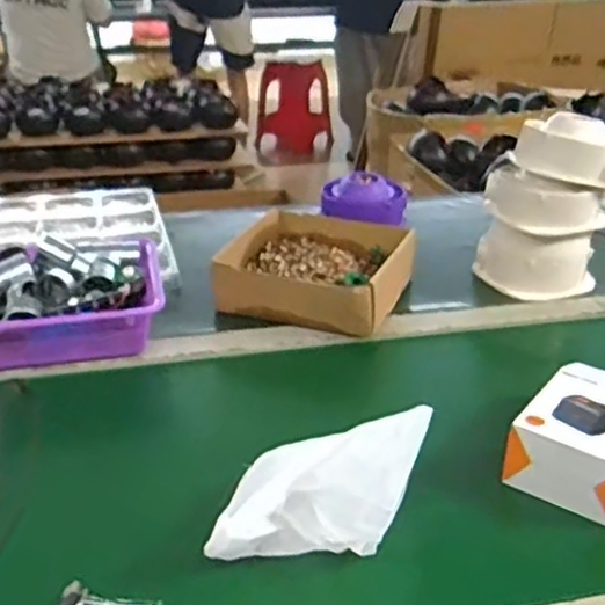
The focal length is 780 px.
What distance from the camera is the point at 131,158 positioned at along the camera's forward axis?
2.499 m

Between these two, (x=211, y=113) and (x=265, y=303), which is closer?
(x=265, y=303)

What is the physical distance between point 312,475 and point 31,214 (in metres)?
0.829

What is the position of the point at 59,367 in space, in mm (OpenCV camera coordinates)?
(-263, 71, 839)

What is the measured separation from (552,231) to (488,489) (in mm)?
400

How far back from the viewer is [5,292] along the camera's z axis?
2.727 feet

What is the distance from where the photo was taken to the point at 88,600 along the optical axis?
1.772 feet

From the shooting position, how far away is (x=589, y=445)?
2.074 ft

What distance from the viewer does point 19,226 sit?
1.169m

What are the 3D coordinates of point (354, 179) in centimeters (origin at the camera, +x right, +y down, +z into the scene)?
(8.0, -19.2, 121.6)

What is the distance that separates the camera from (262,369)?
2.799 ft

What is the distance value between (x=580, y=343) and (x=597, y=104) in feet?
5.868

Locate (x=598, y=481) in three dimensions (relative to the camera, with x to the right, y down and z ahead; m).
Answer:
(0.235, 0.142, 0.617)

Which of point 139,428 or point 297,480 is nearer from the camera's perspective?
point 297,480

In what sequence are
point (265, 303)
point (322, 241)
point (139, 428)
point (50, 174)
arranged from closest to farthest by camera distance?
point (139, 428)
point (265, 303)
point (322, 241)
point (50, 174)

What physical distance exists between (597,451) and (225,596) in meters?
0.326

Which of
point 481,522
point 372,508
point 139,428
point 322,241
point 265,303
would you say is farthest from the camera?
point 322,241

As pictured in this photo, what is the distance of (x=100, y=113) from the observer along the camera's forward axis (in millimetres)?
2504

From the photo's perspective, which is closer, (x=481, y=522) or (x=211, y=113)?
(x=481, y=522)

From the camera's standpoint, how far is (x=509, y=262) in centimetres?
100.3

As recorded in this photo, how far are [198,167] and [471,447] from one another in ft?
6.881

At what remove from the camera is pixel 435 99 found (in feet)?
7.238

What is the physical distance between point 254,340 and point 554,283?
397mm
